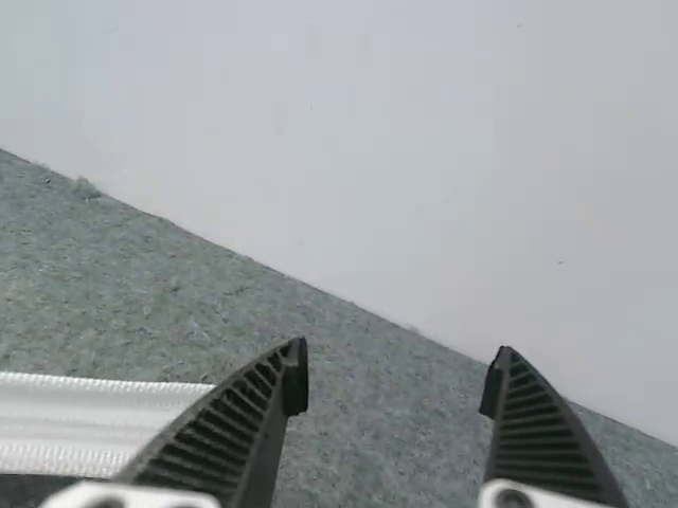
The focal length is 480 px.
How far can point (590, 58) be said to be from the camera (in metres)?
0.323

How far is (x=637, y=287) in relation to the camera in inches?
15.11

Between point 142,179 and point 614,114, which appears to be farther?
point 142,179

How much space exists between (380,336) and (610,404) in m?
0.218

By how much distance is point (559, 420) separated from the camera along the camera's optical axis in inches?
3.70

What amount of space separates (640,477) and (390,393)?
0.217 m

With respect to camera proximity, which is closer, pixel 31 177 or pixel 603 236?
pixel 603 236

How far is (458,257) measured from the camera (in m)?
0.421

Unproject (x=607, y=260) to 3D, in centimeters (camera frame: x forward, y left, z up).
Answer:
(38.0, -20.5, -0.5)

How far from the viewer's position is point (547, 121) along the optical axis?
0.349 m

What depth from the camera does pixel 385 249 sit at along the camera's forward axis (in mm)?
440

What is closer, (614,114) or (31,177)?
(614,114)

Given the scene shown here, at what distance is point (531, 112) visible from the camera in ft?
1.148

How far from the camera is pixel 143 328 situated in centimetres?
37.7

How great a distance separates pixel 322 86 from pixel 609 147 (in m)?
0.224

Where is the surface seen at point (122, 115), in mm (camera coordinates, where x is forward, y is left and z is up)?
(467, 220, 135)

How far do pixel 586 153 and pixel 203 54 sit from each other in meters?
0.324

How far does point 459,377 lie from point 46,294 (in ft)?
1.155

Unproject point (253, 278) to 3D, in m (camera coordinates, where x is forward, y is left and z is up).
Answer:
(0.465, 0.093, -0.024)

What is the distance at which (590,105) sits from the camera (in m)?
0.335

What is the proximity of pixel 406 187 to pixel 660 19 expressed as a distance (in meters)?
0.205
